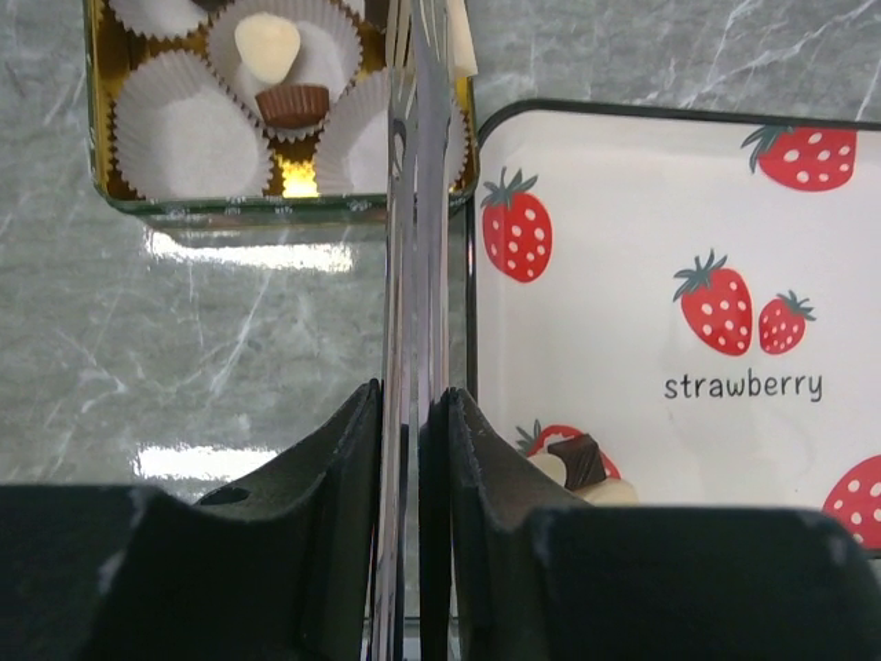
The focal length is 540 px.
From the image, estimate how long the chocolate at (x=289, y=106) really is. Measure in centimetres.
Somewhere around 3.4 cm.
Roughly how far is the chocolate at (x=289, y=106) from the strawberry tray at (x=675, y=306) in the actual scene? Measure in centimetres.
Roughly 24.2 cm.
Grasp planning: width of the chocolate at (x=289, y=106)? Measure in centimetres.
Maybe 2.0 cm.
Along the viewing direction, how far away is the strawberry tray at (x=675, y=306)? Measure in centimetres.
32.1 cm or so.
